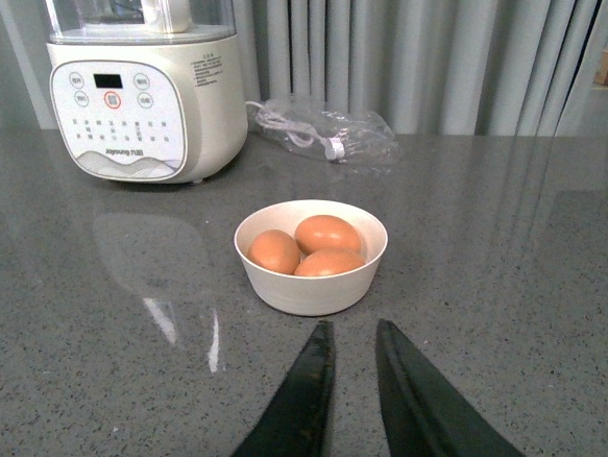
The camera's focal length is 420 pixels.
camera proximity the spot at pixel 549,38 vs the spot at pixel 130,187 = The spot at pixel 130,187.
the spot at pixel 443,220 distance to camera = 0.44 m.
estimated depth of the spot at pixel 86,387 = 0.26 m.
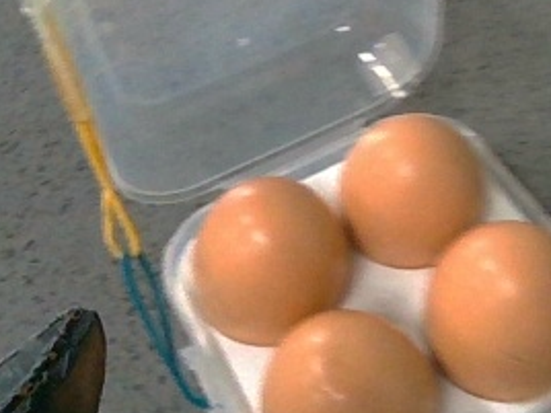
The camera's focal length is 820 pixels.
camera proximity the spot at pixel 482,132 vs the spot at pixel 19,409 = The spot at pixel 19,409.
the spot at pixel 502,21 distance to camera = 0.32 m.
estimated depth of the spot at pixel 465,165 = 0.21 m.
